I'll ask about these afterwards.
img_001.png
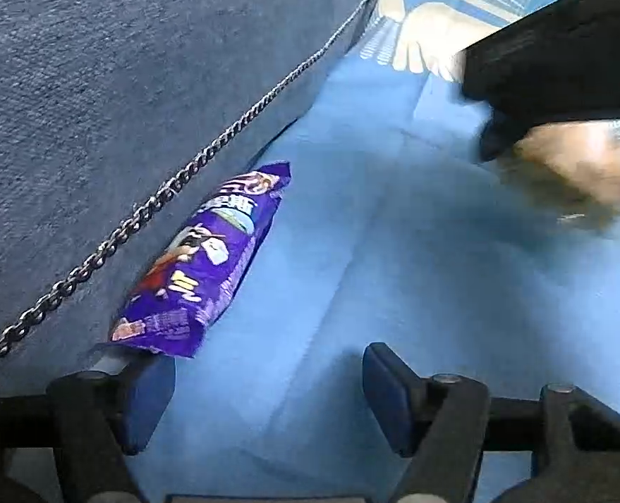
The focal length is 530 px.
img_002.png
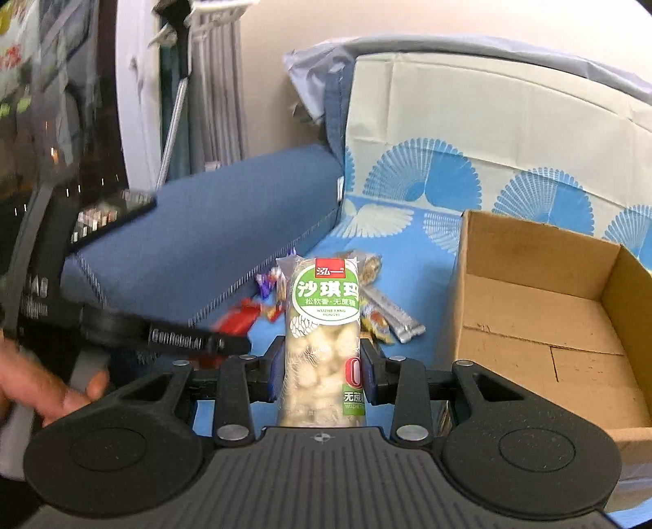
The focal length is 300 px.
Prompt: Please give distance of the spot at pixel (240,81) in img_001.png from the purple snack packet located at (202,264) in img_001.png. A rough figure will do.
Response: 7 cm.

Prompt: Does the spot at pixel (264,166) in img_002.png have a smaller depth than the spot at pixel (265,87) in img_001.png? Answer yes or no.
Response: No.

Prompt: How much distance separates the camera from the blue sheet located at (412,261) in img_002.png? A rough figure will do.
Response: 53 cm.

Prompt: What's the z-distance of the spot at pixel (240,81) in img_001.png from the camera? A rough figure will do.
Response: 18 cm.

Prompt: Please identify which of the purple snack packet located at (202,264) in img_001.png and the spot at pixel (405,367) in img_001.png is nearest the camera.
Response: The spot at pixel (405,367) in img_001.png.

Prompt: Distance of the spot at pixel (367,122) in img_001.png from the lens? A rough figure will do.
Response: 32 cm.

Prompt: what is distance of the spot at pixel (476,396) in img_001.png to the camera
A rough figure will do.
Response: 10 cm.

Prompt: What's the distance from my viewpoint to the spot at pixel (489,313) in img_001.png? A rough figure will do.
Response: 22 cm.

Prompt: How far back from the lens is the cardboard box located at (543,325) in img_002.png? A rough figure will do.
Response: 32 cm.

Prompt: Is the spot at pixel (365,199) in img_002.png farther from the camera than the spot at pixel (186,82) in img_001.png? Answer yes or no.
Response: Yes.

